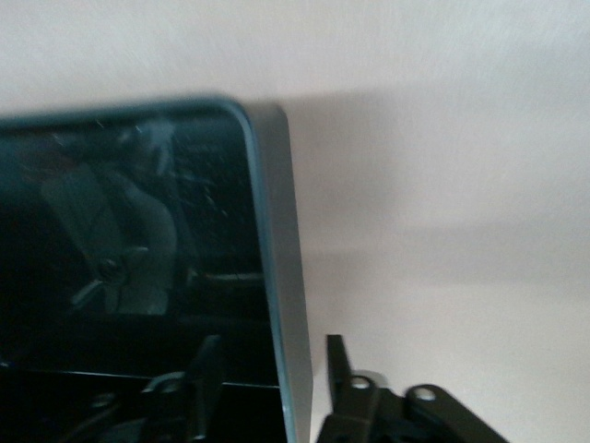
point <483, 91> distance from lens (cm): 18.4
point <392, 280> or point <285, 117> in front: point <285, 117>
point <490, 236> vs point <472, 351> nearer: point <490, 236>
depth reading for point <564, 316> (cm): 22.2
point <271, 288> camera range (cm): 14.9
point <271, 288> / point <490, 236> distance (cm): 14.2
